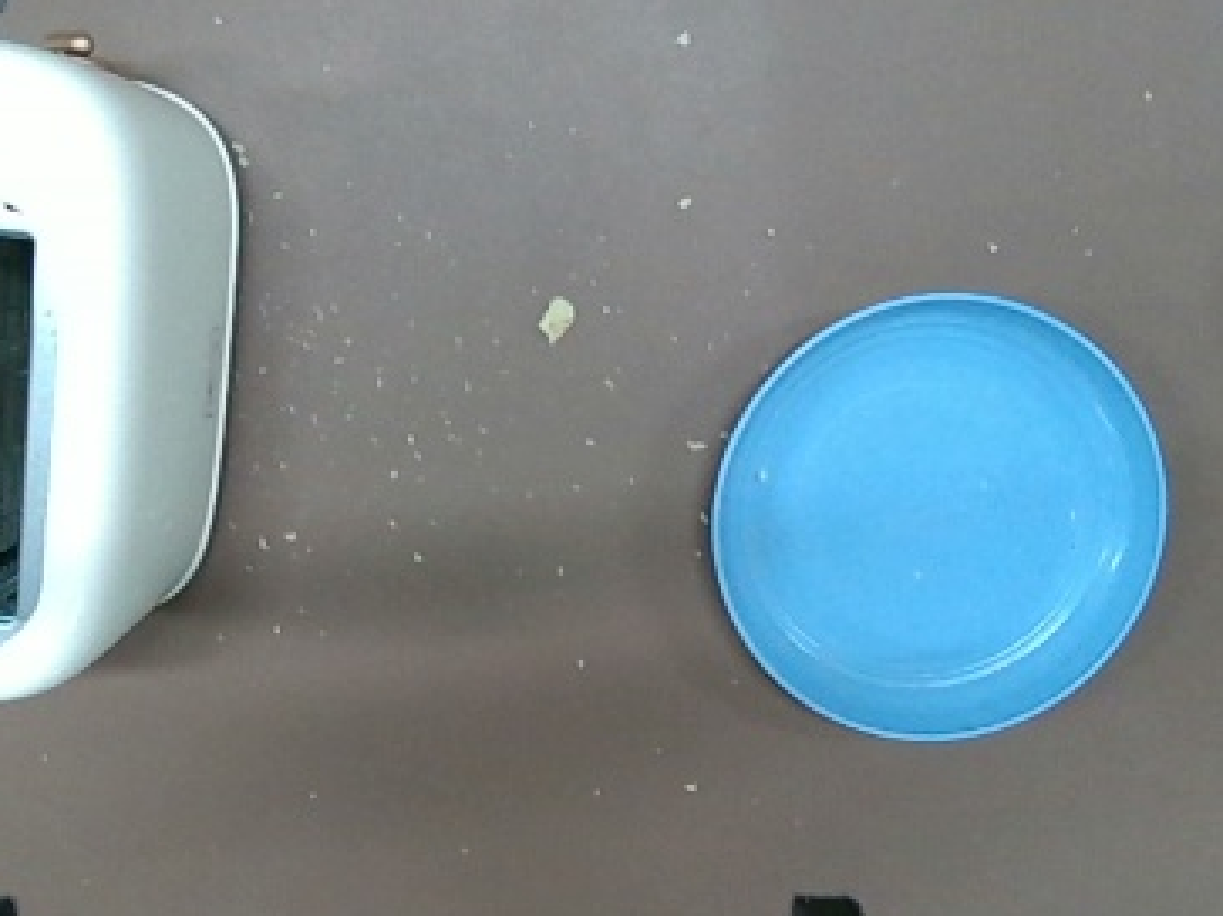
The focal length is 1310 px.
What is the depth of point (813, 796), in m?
0.606
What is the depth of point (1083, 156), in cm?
56.5
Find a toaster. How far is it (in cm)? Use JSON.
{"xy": [58, 207], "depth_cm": 41.1}
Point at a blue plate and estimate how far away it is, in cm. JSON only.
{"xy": [941, 493], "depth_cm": 58.0}
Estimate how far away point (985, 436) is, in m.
0.576
